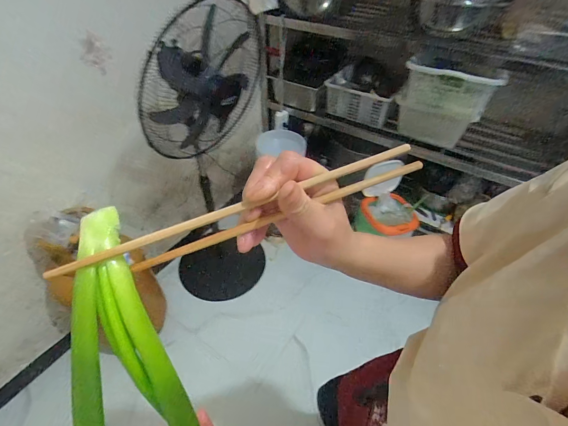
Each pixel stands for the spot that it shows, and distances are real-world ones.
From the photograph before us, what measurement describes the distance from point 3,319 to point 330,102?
172.5cm

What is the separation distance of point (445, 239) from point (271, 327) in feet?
3.956

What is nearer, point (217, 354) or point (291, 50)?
point (217, 354)

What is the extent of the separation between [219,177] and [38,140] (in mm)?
699

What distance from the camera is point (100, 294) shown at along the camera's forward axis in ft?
0.692

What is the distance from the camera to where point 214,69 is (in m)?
1.018

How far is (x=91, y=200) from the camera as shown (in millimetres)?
1253

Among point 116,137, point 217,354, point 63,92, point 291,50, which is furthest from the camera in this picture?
point 291,50

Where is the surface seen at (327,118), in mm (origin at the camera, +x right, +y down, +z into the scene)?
(247, -529, 1742)

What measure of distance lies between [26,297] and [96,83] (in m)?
0.834

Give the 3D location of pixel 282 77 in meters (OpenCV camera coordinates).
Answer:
(-0.010, -0.778, 1.773)

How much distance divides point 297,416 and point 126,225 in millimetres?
1083

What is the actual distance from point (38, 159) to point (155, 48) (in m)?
0.607

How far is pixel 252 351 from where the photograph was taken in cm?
144.5

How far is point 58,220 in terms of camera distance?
39.62 inches

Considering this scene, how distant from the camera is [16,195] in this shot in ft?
3.497

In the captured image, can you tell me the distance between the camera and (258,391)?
49.89 inches

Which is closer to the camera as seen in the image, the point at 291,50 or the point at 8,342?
the point at 8,342

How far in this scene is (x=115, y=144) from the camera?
128.0 cm

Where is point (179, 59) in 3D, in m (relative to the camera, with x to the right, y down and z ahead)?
(-0.324, -0.476, 0.959)

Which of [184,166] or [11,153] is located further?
[184,166]

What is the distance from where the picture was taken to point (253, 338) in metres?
1.453

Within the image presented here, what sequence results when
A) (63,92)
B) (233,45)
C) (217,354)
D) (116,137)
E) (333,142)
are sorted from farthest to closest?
(333,142)
(217,354)
(116,137)
(63,92)
(233,45)
